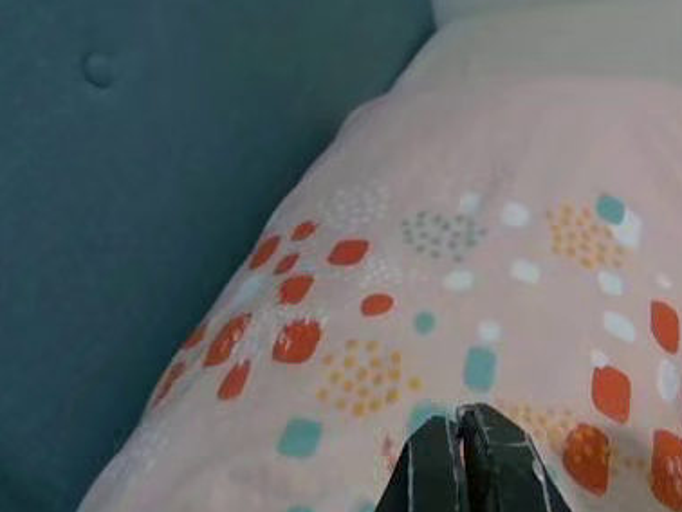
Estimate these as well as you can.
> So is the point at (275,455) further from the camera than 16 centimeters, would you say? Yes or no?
Yes
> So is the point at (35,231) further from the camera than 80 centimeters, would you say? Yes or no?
No
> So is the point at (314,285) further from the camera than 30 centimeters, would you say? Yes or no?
Yes
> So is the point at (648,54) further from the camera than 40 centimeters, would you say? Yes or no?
Yes
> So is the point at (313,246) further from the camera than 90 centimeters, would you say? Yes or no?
No
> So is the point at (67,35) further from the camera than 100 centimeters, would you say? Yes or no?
No
